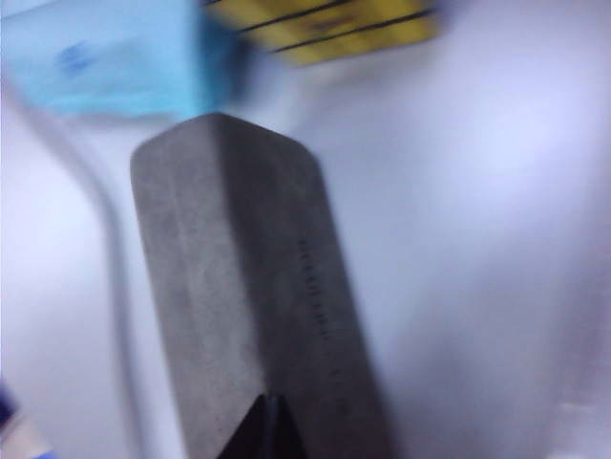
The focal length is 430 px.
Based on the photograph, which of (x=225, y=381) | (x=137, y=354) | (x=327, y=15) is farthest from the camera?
(x=137, y=354)

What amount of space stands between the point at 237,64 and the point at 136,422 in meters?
0.178

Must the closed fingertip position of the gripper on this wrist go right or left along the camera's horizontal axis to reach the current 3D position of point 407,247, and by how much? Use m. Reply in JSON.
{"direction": "right", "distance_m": 0.043}

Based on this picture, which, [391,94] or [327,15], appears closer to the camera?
[327,15]

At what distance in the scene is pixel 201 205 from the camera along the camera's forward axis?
0.364ft

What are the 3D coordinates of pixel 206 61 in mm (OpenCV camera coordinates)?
(-38, -60, 157)

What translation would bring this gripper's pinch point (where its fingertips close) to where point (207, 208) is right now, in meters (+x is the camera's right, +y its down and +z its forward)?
(-0.017, -0.042, 0.014)

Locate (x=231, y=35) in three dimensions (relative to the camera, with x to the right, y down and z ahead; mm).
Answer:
(-31, -75, 170)

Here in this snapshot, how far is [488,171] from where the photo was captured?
0.465ft

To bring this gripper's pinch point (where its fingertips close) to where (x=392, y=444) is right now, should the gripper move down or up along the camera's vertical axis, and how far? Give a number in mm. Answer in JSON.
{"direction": "down", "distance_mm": 39}

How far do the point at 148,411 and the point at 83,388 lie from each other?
4.8cm

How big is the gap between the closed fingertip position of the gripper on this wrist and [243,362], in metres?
0.010

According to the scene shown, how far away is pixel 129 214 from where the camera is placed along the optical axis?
0.216 metres

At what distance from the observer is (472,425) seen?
0.474ft

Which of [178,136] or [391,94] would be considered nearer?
[178,136]

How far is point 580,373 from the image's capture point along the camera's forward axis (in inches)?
5.08

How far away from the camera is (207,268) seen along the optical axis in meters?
0.108

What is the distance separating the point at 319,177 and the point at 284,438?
0.104 metres

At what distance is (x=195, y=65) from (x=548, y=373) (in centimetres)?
15.3

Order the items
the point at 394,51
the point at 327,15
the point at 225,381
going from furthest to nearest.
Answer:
the point at 394,51
the point at 327,15
the point at 225,381

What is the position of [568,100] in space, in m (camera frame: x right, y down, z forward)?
(0.078, -0.038, 0.131)

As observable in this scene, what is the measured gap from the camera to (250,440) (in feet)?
0.265

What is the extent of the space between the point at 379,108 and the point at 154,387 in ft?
0.543

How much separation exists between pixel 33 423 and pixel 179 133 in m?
0.233

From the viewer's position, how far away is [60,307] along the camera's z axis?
0.242 m

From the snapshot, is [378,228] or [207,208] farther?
[378,228]

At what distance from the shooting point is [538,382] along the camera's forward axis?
135mm
